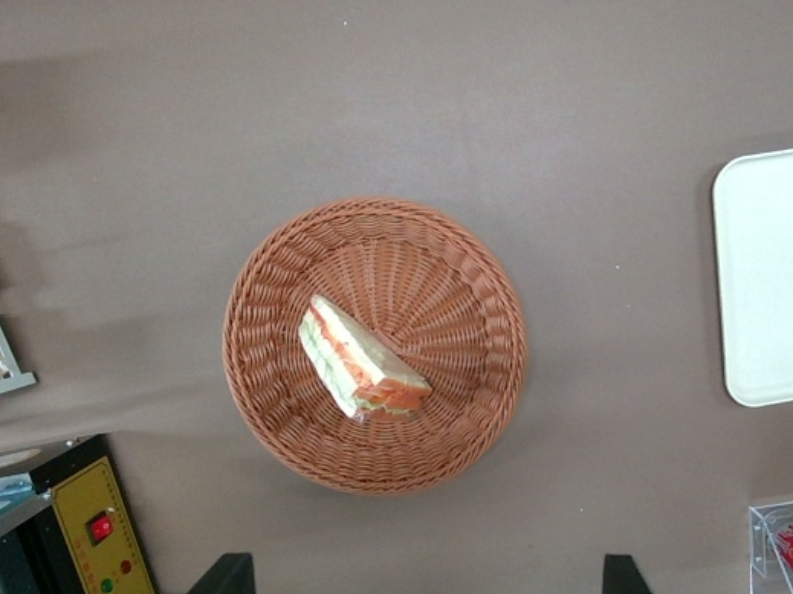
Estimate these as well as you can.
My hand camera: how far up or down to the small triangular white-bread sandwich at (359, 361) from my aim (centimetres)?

Up by 0.4 centimetres

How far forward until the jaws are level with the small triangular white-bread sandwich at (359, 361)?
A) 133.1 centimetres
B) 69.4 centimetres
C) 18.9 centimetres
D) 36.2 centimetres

D

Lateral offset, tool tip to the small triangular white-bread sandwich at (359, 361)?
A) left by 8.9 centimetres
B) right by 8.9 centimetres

A

